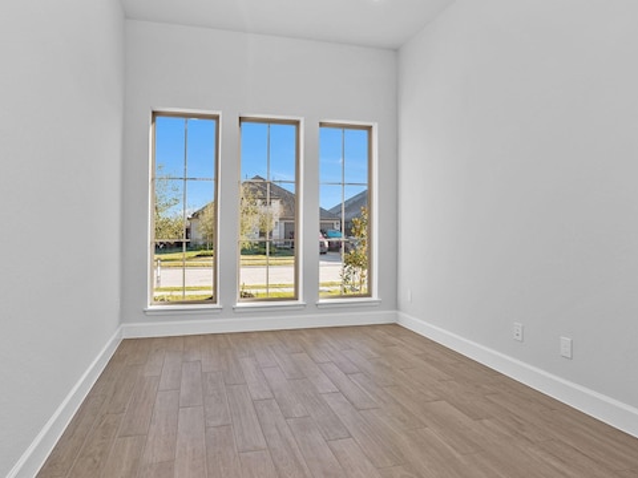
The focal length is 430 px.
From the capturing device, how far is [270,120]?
14.5 ft

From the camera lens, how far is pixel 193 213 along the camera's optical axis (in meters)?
4.25

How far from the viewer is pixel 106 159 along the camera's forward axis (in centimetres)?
320

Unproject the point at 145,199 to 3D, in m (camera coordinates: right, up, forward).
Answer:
(-1.63, 0.37, 3.99)

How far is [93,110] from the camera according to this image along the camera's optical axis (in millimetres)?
2762

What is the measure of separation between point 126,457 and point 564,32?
335cm

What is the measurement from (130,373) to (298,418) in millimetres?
1379

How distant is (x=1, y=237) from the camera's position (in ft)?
4.90

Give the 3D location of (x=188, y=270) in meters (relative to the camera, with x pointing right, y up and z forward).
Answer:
(-1.30, -0.31, 4.23)

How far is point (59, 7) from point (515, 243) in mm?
3050

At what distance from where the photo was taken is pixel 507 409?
2.50 meters

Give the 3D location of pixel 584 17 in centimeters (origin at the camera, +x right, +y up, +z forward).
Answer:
(153, 128, 253)

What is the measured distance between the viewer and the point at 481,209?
3393mm

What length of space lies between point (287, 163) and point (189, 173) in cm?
100

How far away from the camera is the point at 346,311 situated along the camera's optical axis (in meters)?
4.57

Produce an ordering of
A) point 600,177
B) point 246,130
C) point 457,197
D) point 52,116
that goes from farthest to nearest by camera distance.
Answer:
point 246,130
point 457,197
point 600,177
point 52,116

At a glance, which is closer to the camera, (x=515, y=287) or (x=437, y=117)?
(x=515, y=287)

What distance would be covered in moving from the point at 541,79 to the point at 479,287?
60.9 inches

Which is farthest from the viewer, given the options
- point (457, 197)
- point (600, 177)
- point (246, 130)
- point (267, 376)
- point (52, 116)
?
point (246, 130)

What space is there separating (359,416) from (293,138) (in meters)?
3.00

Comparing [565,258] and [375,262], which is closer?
[565,258]

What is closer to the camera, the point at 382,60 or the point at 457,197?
the point at 457,197

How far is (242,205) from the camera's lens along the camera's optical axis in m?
4.36
